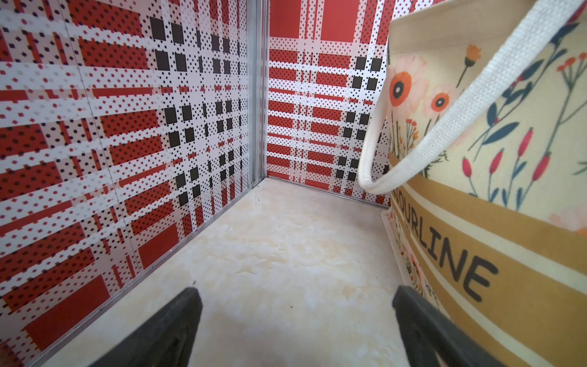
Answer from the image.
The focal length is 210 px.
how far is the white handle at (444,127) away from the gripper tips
It measures 14.2 centimetres.
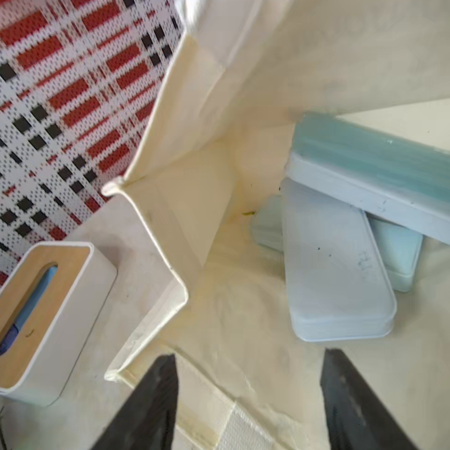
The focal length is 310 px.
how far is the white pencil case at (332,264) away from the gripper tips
It measures 18.1 centimetres.
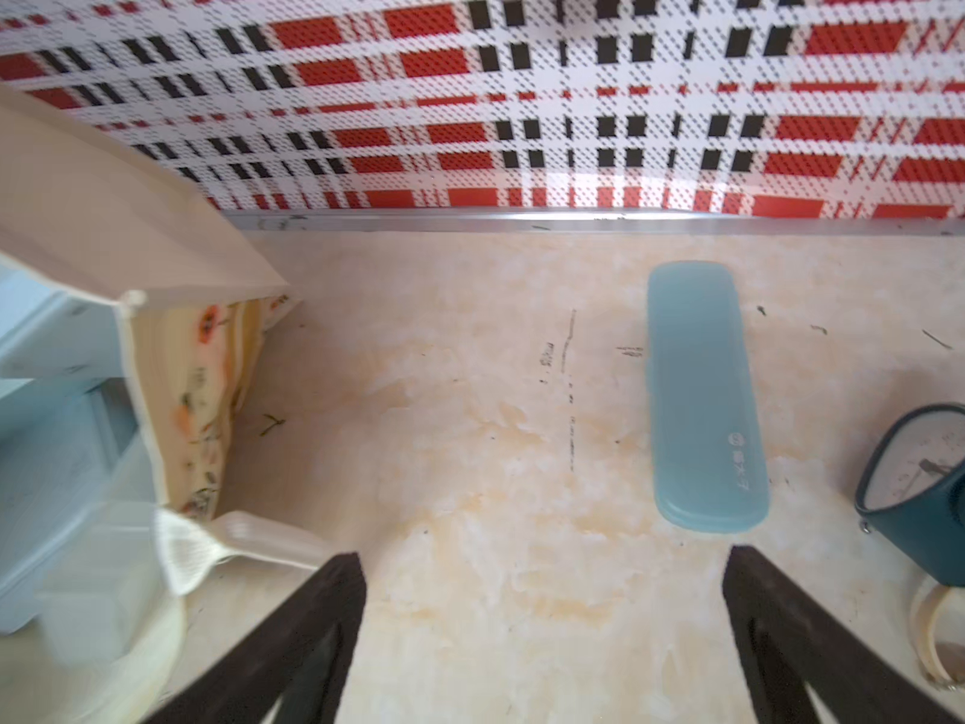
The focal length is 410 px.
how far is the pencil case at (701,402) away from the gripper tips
It measures 24.7 centimetres.
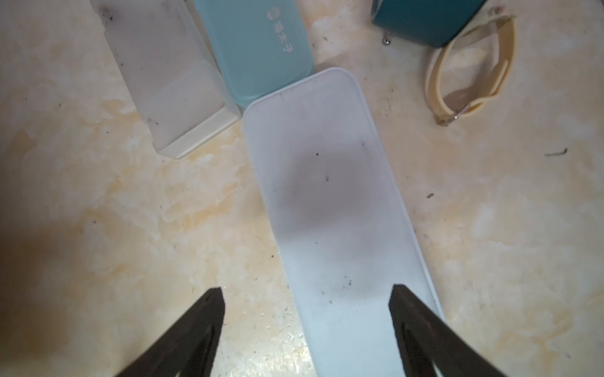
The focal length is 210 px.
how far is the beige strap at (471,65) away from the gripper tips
It measures 19.3 centimetres.
